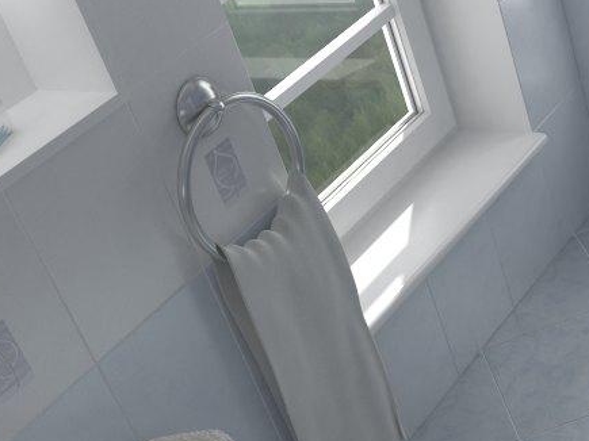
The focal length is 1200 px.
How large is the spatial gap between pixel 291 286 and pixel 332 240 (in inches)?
4.7

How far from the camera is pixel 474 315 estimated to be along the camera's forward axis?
105 inches

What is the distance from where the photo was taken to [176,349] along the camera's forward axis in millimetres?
2017

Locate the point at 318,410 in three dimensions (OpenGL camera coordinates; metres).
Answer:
(0.05, -0.35, -2.20)

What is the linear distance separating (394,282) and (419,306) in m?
0.11

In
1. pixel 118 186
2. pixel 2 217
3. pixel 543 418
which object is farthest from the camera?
pixel 543 418

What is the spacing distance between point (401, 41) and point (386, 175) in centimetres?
31

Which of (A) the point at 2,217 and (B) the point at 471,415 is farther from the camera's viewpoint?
(B) the point at 471,415

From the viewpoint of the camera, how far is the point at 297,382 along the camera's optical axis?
2.15m

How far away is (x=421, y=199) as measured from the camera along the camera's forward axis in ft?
8.81

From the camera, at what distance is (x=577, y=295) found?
2751 millimetres

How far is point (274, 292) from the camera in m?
2.08

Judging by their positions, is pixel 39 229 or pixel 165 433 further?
pixel 165 433

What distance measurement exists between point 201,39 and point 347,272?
0.50 metres

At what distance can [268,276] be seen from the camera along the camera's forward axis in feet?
6.77

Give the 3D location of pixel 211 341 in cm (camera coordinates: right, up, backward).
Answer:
(-14, -21, -208)

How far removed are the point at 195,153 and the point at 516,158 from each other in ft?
3.14

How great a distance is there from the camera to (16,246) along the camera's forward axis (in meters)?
1.77

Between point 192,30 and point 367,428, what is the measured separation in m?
0.83

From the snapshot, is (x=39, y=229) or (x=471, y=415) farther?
(x=471, y=415)

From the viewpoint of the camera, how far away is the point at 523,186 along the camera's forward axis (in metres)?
2.77

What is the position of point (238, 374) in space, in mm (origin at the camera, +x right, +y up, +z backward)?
(-96, -270, -2129)

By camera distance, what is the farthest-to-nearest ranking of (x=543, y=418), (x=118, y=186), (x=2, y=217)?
(x=543, y=418) → (x=118, y=186) → (x=2, y=217)
